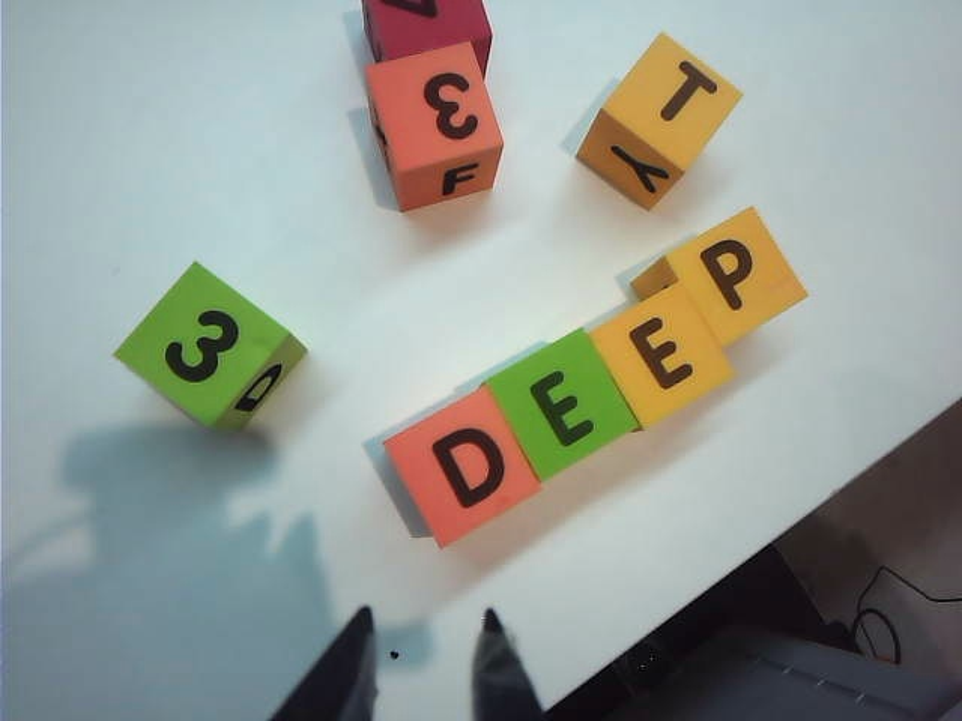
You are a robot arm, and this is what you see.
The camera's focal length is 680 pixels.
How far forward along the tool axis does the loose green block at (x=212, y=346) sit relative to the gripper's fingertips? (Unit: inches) Around 7.2 in forward.
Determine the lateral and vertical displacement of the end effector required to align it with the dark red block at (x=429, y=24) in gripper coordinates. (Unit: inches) The alignment correction needed for the dark red block at (x=429, y=24) in the end effector's frame is 0.9 in left and 2.5 in up.
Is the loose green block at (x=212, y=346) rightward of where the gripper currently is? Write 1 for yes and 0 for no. 0
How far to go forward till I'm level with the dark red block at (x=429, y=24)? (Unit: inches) Estimated 11.1 in.
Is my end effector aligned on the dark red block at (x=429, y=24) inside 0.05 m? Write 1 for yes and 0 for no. 0
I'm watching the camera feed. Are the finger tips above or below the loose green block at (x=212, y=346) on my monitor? In the camera image, the finger tips are below the loose green block at (x=212, y=346).
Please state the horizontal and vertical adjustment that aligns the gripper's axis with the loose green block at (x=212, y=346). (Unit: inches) Move the gripper 4.2 in left and 2.0 in down.
